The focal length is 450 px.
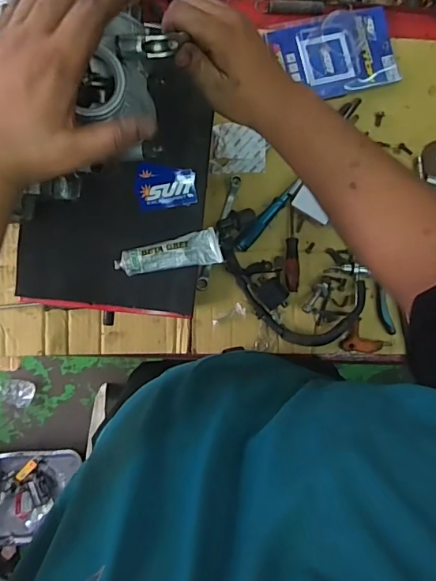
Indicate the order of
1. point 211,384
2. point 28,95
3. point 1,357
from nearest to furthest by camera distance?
point 28,95 → point 211,384 → point 1,357

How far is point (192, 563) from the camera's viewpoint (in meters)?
0.220

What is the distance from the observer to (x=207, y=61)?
0.382m

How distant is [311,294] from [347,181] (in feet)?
1.192

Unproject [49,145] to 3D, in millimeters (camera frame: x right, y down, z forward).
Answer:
(-110, -95, 293)

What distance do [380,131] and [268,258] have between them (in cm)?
28.3

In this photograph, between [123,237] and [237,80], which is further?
[123,237]

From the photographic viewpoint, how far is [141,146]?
1.342ft

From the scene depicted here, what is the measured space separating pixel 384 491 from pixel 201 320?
0.534 m

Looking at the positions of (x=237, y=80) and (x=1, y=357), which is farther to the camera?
(x=1, y=357)

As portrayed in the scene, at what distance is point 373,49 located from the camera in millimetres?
737

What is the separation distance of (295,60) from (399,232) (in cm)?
46.3

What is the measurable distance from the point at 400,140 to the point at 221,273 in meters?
0.375

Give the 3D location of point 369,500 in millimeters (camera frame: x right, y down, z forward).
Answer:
(75, 104, 222)

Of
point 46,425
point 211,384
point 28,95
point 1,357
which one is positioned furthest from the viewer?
point 46,425

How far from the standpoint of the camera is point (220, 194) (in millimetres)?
735

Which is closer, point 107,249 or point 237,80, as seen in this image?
point 237,80

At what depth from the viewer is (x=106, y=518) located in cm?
27.2

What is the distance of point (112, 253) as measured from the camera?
57.6 cm

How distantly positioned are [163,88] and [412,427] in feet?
1.496

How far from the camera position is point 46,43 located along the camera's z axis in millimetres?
281

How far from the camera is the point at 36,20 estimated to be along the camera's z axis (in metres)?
0.287

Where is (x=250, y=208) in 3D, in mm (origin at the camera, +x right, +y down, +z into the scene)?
(54, -136, 738)
